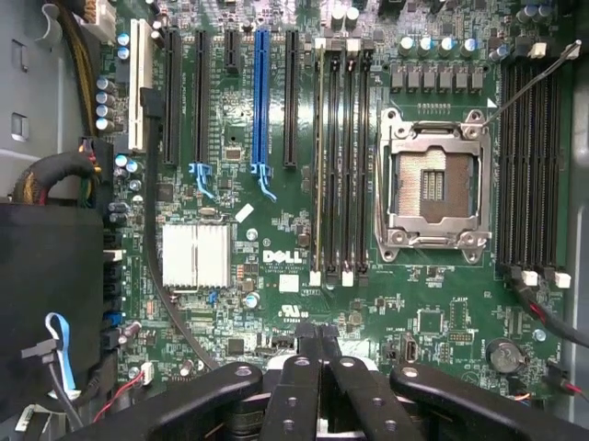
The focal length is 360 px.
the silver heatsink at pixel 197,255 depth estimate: 24.5cm
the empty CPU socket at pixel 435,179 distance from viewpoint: 24.3cm
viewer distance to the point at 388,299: 24.7cm
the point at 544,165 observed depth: 23.9cm
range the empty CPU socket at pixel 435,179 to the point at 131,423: 22.3cm
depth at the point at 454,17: 24.2cm
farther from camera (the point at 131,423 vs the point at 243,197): the point at 243,197
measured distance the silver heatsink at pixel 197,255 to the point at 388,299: 13.3cm
